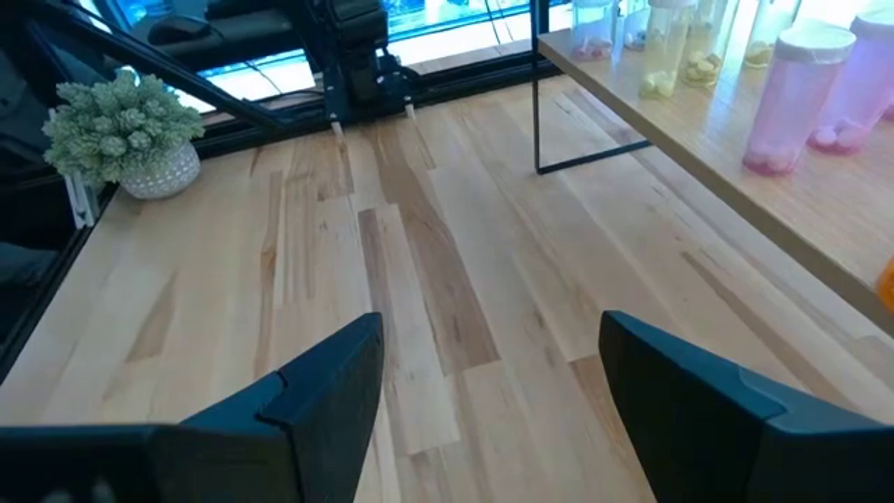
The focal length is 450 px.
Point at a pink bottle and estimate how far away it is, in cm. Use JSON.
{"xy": [812, 53], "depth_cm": 18.3}
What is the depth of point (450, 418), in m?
0.305
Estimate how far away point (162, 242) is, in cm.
49.9
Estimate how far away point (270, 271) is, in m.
0.439
